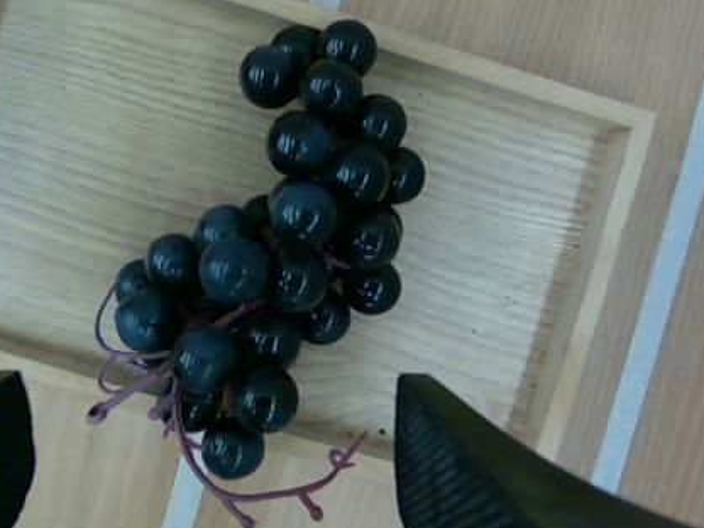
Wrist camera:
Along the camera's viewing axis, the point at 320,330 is 23.3 cm out.
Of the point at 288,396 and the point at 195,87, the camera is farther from the point at 195,87.
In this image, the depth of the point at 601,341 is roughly 28.2 cm.
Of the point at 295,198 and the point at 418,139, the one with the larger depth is the point at 418,139.
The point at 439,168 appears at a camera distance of 25.7 cm.
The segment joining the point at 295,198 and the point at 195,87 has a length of 7.7 cm.
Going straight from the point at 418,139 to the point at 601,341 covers 11.3 cm.
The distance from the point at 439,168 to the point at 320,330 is 7.9 cm.
